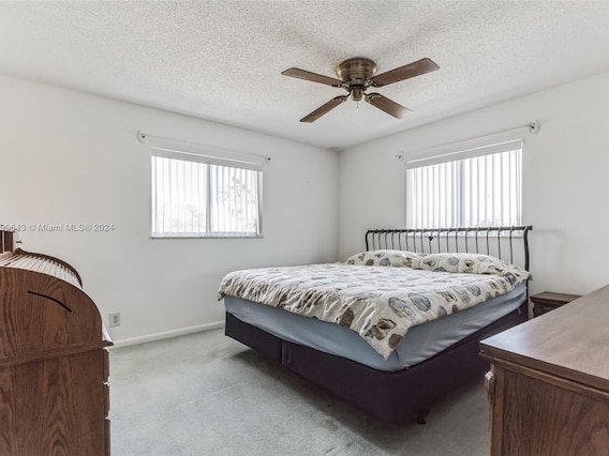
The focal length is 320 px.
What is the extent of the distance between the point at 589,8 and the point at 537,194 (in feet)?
5.07

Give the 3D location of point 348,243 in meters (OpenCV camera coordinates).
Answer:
(0.67, 0.23, 4.73)

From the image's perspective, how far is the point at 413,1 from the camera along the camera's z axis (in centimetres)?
170

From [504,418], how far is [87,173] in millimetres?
3481

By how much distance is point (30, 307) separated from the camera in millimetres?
871

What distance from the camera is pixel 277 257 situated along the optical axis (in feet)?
13.8

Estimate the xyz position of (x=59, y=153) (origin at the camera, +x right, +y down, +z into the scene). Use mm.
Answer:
(-2133, -651, 2891)

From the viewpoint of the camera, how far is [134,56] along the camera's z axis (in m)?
2.33

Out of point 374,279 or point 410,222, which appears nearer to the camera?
point 374,279

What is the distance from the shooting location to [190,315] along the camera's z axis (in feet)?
11.6

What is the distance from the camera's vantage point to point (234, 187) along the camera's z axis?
12.9 ft

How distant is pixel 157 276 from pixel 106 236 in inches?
23.8

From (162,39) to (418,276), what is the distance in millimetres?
2524

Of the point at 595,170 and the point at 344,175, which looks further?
the point at 344,175

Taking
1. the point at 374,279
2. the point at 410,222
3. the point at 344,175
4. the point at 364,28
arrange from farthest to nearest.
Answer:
1. the point at 344,175
2. the point at 410,222
3. the point at 374,279
4. the point at 364,28

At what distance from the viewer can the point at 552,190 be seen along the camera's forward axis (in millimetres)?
2731

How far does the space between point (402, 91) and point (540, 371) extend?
8.55ft

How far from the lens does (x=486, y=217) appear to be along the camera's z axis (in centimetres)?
320

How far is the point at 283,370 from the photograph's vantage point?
2491mm

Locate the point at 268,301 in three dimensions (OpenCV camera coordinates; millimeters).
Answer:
(-252, 524, 2288)

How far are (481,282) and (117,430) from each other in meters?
2.42

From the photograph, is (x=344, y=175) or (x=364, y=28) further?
(x=344, y=175)

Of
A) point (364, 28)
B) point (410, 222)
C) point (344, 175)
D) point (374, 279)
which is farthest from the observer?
point (344, 175)
